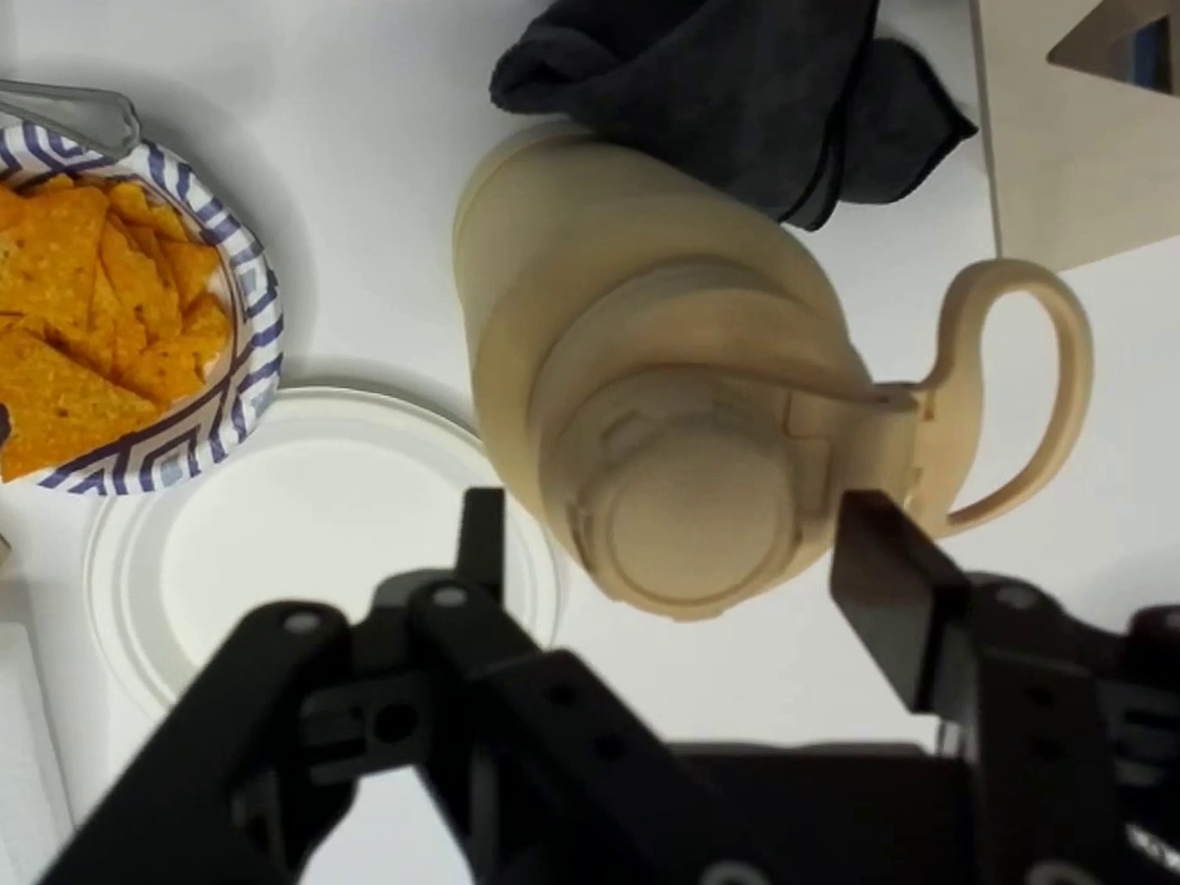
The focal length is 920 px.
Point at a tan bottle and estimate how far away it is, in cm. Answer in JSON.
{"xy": [684, 409], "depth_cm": 15.4}
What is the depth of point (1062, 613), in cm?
12.1
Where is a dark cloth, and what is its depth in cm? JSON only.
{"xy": [734, 77], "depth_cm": 31.2}
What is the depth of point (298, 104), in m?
0.365
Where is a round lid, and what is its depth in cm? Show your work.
Location: (668, 462)
Edge pixels: (605, 388), (750, 594)
Span in pixels = sqrt((750 - 605)^2 + (594 - 388)^2) = 252 px
Physical span: about 4.3 cm
Depth = focal length * physical span / span in pixels = 920 * 4.3 / 252 = 15.7 cm
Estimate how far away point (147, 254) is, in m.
0.366
